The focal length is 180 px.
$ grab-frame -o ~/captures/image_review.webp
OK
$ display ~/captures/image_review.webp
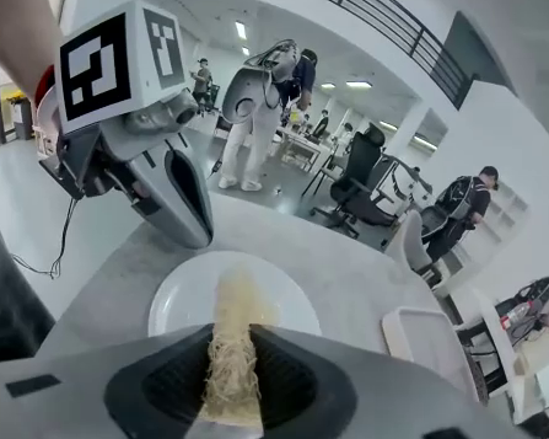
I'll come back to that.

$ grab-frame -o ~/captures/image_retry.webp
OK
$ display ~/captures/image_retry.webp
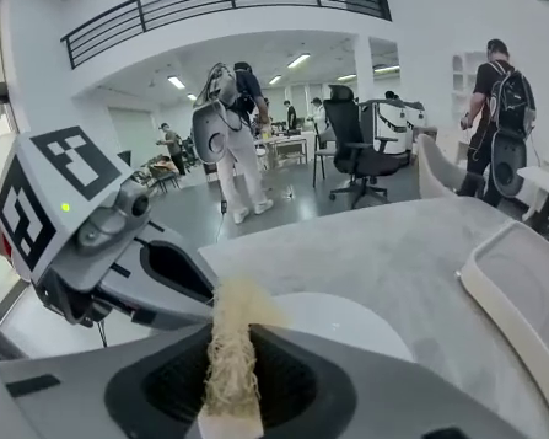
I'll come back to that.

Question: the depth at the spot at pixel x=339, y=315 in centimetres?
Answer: 15.1 centimetres.

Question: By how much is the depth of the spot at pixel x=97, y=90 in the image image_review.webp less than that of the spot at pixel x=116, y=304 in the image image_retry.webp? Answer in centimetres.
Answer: 2.9 centimetres.

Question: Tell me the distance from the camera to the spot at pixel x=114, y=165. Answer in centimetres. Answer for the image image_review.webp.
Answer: 10.1 centimetres.

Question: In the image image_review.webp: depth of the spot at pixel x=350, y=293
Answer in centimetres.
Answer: 25.3 centimetres.

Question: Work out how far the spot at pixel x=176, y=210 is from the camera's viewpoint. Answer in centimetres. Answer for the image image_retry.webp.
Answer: 235.1 centimetres.

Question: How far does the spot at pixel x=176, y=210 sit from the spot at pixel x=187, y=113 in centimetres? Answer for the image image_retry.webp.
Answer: 394.4 centimetres.

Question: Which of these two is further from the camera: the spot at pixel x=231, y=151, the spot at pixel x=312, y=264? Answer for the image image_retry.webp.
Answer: The spot at pixel x=231, y=151.

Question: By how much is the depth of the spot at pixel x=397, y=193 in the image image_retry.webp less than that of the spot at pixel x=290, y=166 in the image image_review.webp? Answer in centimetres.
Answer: 133.8 centimetres.

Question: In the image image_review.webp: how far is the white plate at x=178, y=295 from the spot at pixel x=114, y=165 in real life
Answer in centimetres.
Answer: 11.7 centimetres.

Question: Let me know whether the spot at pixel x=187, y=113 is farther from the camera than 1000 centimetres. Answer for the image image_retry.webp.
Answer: No.

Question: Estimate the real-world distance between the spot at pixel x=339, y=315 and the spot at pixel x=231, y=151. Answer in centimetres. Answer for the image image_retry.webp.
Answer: 149.3 centimetres.

